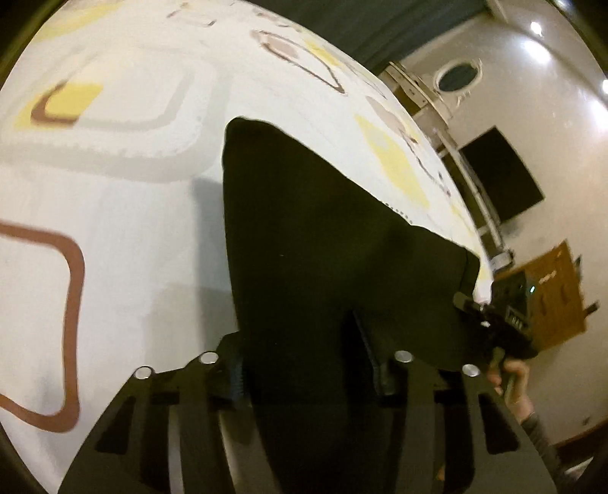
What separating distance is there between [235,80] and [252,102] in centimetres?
5.1

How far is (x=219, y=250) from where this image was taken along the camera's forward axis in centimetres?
13.0

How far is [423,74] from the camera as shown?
80.09 inches

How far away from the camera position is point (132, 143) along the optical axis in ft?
0.379

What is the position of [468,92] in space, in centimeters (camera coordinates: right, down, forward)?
(178.5, -178.3, 161.1)

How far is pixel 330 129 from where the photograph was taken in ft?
0.981

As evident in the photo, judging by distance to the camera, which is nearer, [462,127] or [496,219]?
[496,219]

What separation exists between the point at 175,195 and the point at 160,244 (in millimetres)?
34

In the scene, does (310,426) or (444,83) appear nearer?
(310,426)

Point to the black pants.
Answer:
(323, 236)

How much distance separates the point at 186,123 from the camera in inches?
5.95

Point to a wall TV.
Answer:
(501,175)

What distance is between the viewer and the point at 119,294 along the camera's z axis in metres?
0.083

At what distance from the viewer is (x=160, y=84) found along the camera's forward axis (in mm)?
147

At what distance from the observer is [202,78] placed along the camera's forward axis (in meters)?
0.185

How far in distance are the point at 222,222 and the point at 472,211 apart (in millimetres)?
1970

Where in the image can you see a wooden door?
[550, 296]

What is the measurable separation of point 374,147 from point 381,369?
0.403 metres

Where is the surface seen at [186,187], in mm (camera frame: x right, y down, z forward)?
(-76, -42, 129)

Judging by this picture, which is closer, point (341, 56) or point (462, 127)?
point (341, 56)

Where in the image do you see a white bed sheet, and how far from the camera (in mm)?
(133, 198), 104 mm
